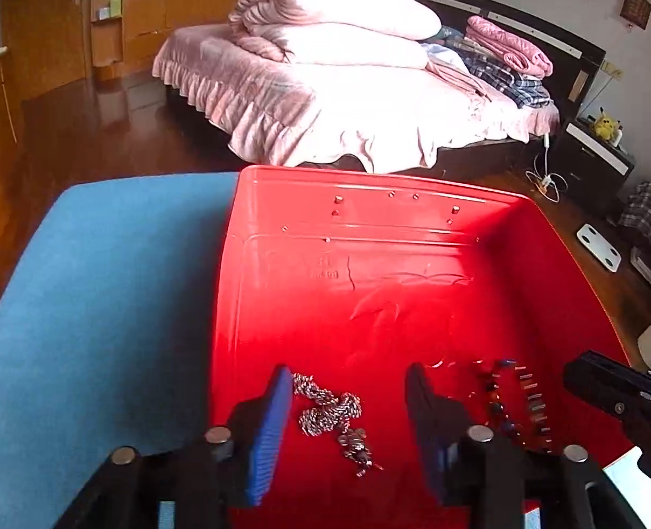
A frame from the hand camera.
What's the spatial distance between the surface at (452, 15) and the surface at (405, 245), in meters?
2.781 m
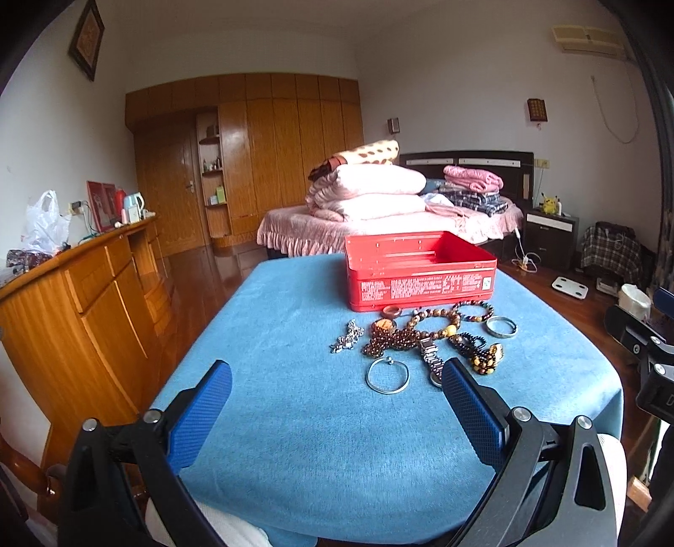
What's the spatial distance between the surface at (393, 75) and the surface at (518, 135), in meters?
2.081 m
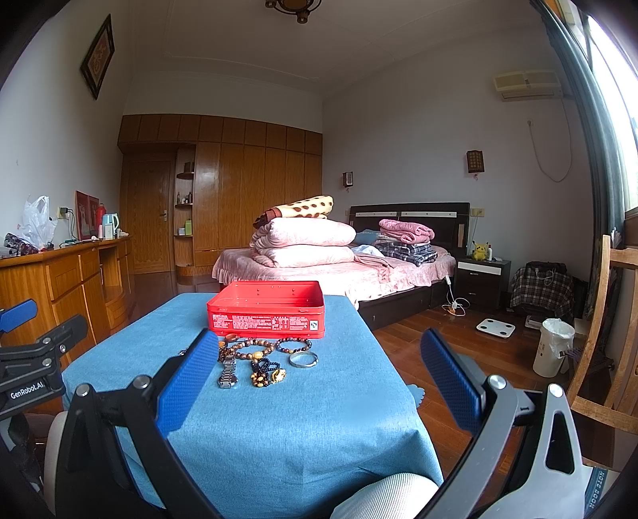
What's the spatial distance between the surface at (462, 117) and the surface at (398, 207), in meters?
1.459 m
